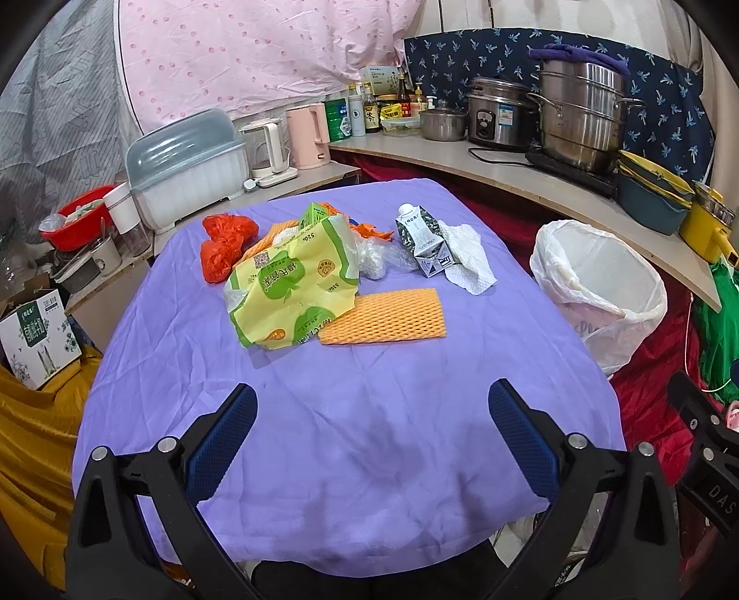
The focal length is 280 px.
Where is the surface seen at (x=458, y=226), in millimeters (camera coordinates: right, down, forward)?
(148, -123, 450)

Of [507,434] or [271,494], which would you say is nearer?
[507,434]

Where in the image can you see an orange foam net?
(384, 316)

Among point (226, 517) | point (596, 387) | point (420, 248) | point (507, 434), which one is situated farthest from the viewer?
point (420, 248)

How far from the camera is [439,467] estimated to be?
7.75 inches

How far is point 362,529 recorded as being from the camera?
162 mm

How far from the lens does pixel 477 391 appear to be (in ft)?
0.811

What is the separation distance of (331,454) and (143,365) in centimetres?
28.3

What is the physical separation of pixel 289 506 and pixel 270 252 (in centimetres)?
26.4

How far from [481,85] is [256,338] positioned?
1005 millimetres

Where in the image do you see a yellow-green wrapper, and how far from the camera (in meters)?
(296, 286), 0.291 meters

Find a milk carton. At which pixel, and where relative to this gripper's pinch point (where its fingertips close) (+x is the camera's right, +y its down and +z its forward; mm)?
(423,247), offset (68, -102, 229)

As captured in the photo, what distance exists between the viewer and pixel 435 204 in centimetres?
55.6

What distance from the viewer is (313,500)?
18.1 cm

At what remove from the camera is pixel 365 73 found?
1.039m

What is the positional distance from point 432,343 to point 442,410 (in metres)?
0.079

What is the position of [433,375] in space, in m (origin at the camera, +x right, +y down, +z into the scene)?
(0.061, 0.073, 0.266)

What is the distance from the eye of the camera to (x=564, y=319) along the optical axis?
30.5 centimetres

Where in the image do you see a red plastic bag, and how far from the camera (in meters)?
(224, 245), 0.398 meters

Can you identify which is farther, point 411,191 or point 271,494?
point 411,191

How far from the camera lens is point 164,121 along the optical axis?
0.630 metres

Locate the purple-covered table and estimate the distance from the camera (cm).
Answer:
(370, 416), 23.8 cm

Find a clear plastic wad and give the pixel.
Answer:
[377, 261]
